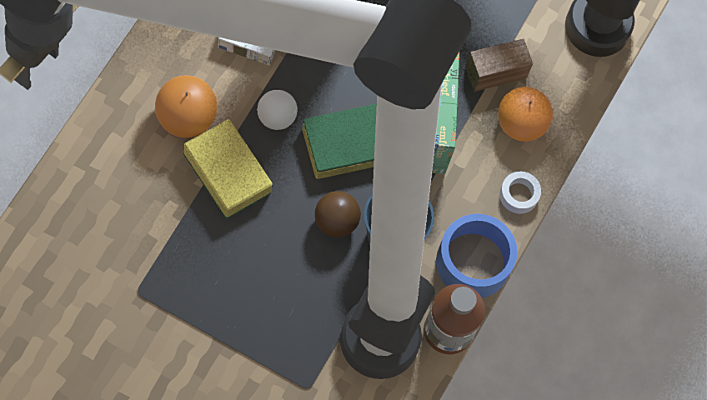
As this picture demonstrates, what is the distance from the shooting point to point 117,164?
96.30 inches

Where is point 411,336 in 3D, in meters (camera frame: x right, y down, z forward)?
(0.066, 0.156, 2.250)

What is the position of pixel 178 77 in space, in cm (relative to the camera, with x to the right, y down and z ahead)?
(-21.6, -15.2, 243.3)

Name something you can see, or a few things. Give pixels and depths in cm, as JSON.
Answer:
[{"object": "ball", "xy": [338, 214], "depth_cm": 238.9}]

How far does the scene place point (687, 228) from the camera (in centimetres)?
349.7

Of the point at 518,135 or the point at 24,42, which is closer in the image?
the point at 24,42

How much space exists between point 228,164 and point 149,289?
181 millimetres

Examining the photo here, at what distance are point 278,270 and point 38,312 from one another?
0.294 m

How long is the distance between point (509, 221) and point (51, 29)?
75.9 centimetres

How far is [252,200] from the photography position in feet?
7.953

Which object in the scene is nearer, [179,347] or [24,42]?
[24,42]

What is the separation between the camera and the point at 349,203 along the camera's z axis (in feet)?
7.864

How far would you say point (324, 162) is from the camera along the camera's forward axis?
243.9 cm

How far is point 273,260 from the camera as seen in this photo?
2.419m

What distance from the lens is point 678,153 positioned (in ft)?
11.634

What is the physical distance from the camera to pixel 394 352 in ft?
7.453

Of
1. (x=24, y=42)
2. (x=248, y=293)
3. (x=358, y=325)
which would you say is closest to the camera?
(x=24, y=42)

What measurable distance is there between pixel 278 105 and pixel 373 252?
418mm
